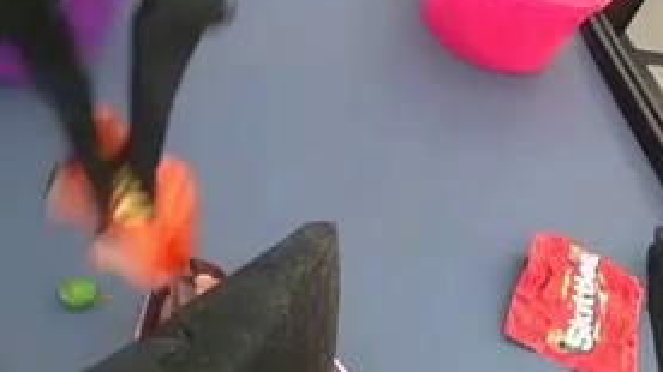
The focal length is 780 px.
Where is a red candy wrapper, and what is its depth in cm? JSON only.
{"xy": [572, 318], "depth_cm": 41.8}
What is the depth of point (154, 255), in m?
0.255
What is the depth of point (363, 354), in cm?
36.6
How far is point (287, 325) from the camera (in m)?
0.075
